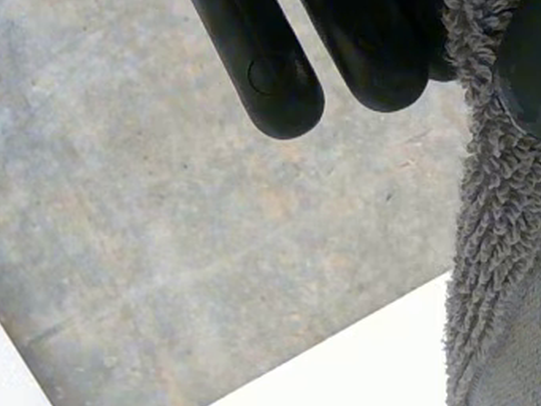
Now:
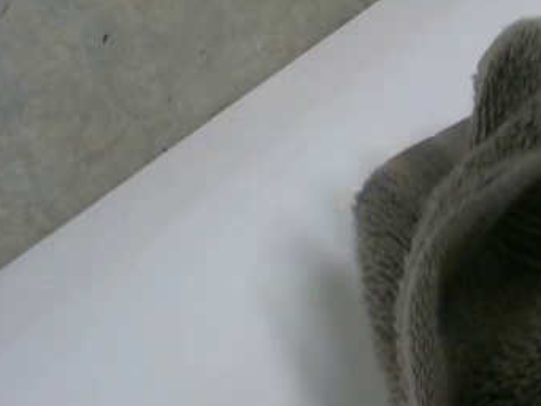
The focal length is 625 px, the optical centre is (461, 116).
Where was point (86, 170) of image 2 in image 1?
[357, 296]
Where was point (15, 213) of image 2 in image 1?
[304, 320]
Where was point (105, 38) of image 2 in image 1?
[389, 197]
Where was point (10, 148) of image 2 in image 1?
[312, 271]
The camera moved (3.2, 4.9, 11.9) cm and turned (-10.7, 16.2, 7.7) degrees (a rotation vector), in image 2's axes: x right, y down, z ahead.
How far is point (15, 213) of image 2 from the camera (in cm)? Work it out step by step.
Same point in image 1: (304, 320)
Lens distortion: too large to triangulate
Depth ≈ 47.3 cm
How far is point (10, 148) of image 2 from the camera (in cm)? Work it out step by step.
Same point in image 1: (312, 271)
Lens distortion: too large to triangulate
Depth ≈ 46.5 cm
